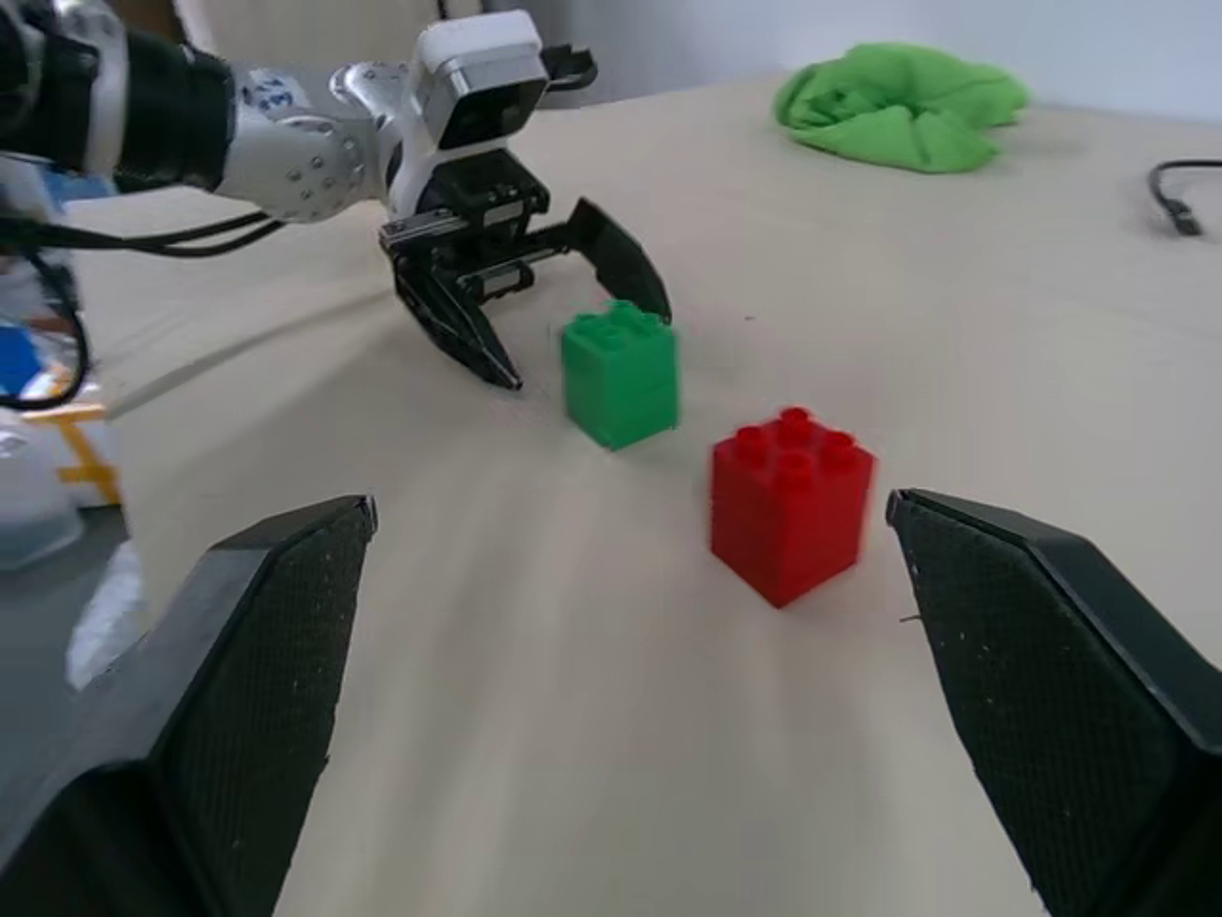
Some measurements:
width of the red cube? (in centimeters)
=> 4
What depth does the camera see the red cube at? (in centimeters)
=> 18
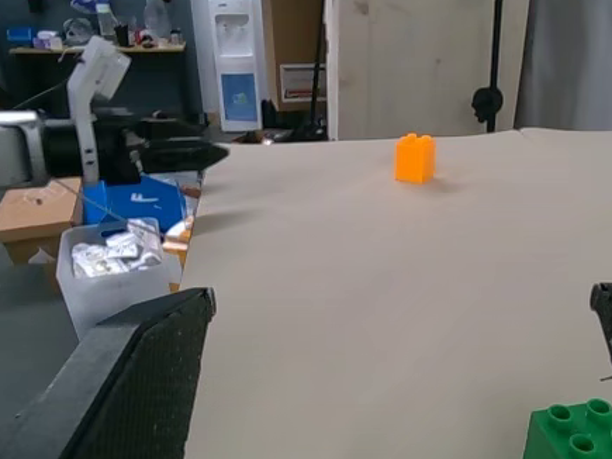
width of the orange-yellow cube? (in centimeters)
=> 4
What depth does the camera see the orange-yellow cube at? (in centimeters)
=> 55
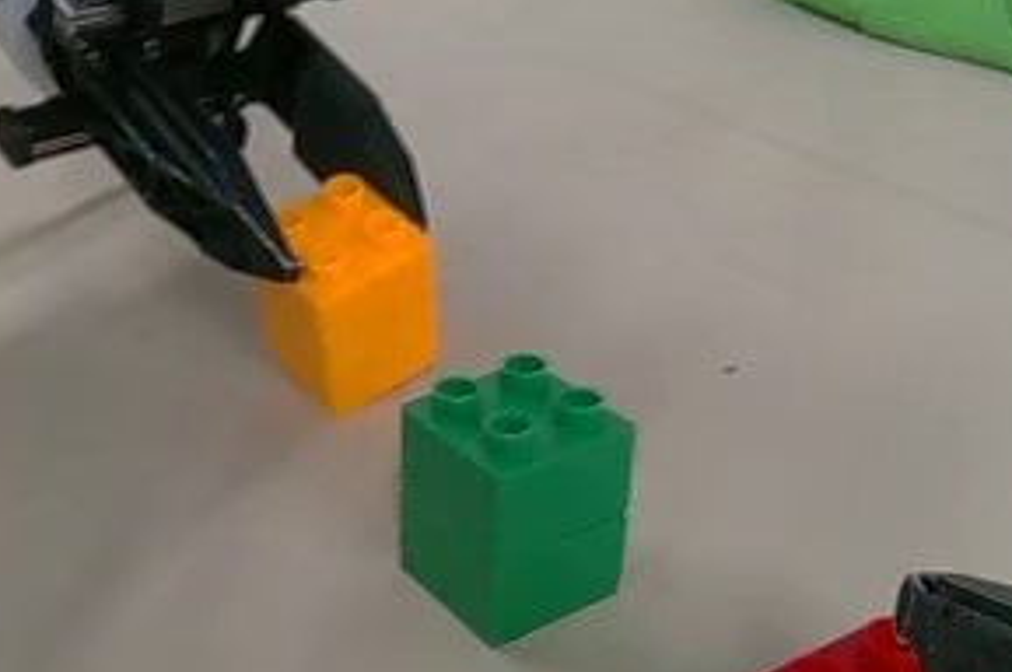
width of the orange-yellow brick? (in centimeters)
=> 4
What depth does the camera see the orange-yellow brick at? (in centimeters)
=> 31
